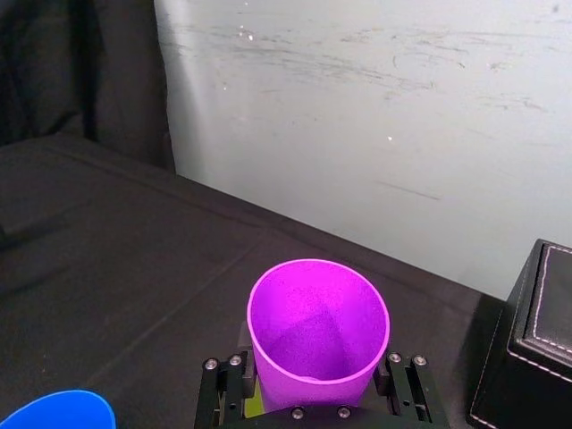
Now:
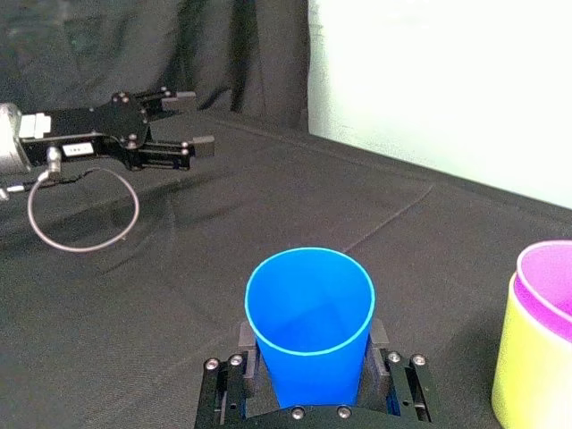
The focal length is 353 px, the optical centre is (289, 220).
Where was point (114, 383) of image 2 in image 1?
out of view
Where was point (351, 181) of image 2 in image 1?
[189, 230]
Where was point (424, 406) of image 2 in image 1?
on the gripper
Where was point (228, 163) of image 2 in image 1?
[63, 211]
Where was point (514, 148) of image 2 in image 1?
[355, 176]
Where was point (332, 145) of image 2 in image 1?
[183, 183]
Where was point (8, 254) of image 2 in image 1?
out of view
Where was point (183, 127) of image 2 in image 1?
[19, 161]
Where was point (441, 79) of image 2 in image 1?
[292, 110]
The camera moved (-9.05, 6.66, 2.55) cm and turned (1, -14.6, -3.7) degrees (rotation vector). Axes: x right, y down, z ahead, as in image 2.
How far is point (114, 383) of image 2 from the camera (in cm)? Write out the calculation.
Match in image 1: out of view, so can't triangulate
Estimated depth ≈ 22.7 cm
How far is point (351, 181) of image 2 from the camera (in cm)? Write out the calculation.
Match in image 1: (189, 230)
Lens distortion: small
With the camera's turn undone = (189, 230) rotated by (-1, 14.6, 3.7) degrees = (281, 232)
Shift in x = 281 - 351 = -70 px
Pixels from centre = 281 - 289 = -8 px
Depth = (focal length × move right - pixels from centre × move ahead) / shift = (353 × (-9.05) - (-8) × 2.55) / (-70) = (-3194.65 - (-20.4)) / (-70) = -3174.25 / (-70) = 45.3 cm
